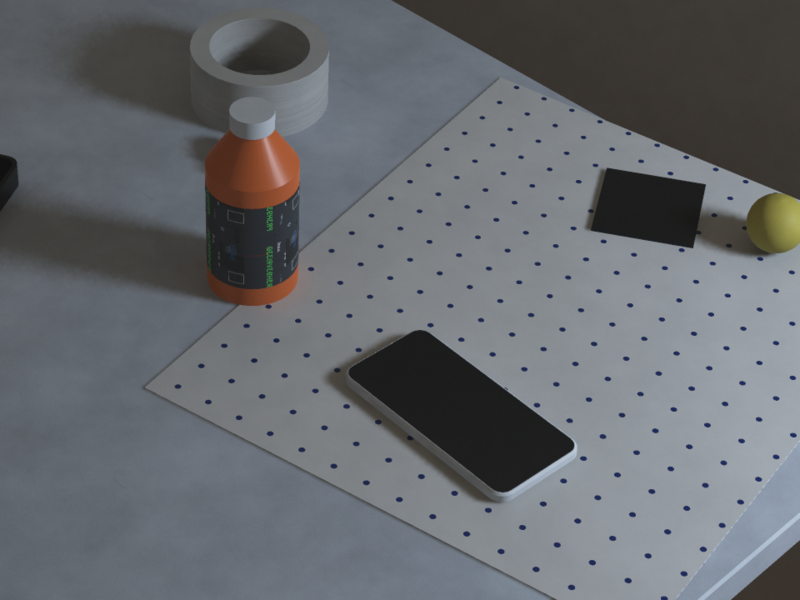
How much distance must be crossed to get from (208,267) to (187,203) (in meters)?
0.096

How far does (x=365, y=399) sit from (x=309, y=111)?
0.306 meters

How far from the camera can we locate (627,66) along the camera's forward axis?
2.020 meters

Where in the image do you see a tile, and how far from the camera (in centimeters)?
(648,207), 162.9 centimeters

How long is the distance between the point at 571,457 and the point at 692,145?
647 mm

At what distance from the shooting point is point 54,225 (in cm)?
159.2

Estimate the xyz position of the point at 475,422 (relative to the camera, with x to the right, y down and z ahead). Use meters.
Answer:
(0.049, 0.079, 1.442)

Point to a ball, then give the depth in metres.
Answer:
(774,222), 1.570 metres

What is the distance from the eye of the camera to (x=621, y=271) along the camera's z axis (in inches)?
62.10

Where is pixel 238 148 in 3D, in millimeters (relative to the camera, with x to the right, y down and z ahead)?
(-105, -99, 1467)

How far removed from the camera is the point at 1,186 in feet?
5.231

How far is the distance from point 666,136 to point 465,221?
1.526 feet

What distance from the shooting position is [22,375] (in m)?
1.472

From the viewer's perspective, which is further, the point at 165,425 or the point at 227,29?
the point at 227,29

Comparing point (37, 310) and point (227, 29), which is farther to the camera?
point (227, 29)

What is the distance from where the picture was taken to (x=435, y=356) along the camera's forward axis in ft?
4.885

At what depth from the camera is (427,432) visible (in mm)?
1434

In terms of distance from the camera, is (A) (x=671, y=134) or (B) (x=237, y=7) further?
(A) (x=671, y=134)

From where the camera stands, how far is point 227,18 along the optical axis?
1714 millimetres
